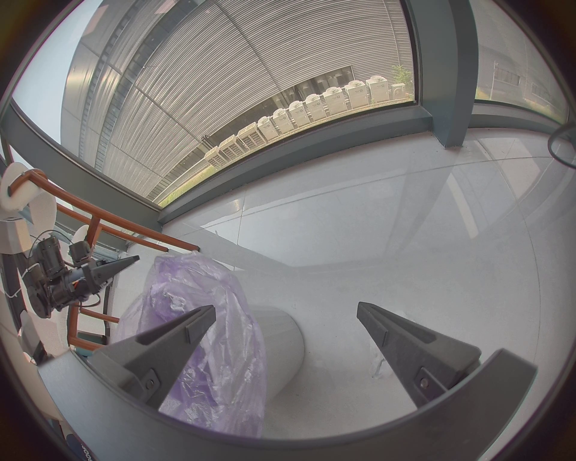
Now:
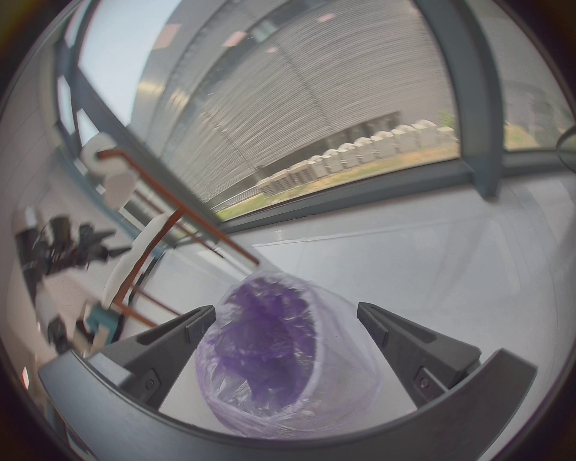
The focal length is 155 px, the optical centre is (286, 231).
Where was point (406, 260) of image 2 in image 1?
[365, 214]
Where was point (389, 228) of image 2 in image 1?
[344, 183]
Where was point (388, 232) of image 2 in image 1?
[344, 187]
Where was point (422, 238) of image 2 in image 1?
[381, 189]
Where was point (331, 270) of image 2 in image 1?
[287, 234]
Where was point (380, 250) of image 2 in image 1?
[337, 206]
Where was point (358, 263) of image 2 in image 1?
[315, 223]
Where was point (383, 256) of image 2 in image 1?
[340, 212]
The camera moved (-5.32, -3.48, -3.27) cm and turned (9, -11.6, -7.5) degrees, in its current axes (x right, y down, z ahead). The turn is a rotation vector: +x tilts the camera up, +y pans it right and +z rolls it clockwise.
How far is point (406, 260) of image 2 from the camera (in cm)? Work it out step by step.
Same point in image 1: (365, 214)
Lens distortion: too large to triangulate
Depth by eye ≈ 33.6 cm
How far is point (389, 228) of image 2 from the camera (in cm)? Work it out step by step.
Same point in image 1: (344, 183)
Lens distortion: too large to triangulate
Depth by eye ≈ 42.0 cm
